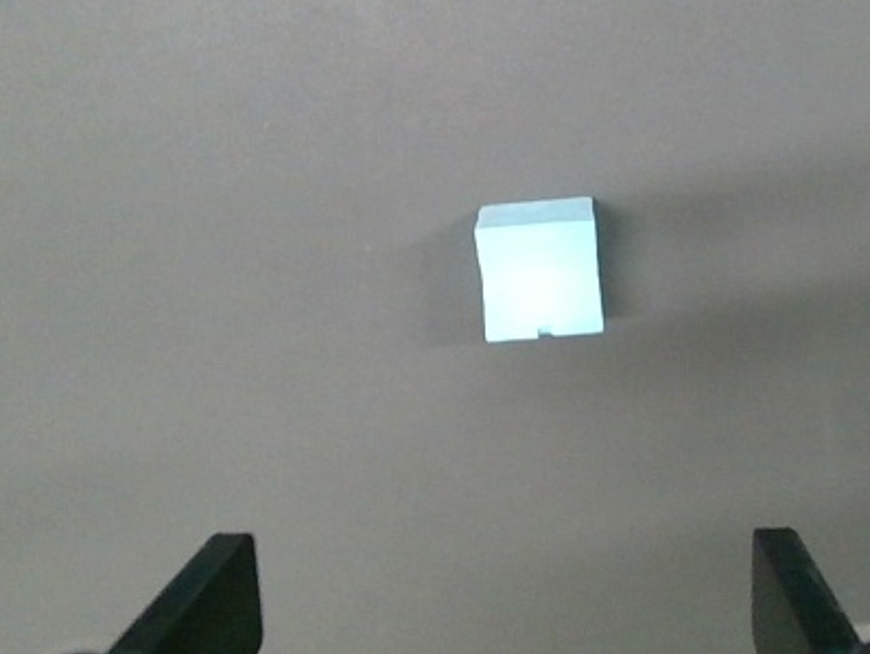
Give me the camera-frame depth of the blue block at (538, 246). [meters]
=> about 0.419 m
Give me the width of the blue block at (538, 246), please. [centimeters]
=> about 5.7 cm
